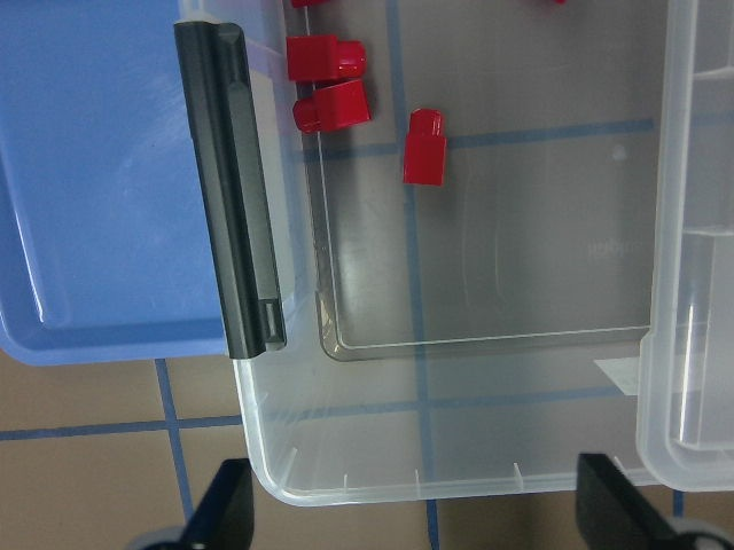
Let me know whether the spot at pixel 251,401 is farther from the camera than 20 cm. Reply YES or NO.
YES

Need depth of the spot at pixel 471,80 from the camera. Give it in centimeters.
The spot at pixel 471,80 sits about 42.3 cm away.

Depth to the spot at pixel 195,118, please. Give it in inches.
It's about 10.5 in away.

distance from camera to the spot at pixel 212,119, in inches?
That's 10.5 in.

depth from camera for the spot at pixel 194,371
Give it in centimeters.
Approximately 48.6 cm.

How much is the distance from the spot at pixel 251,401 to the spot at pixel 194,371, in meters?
About 0.201 m.

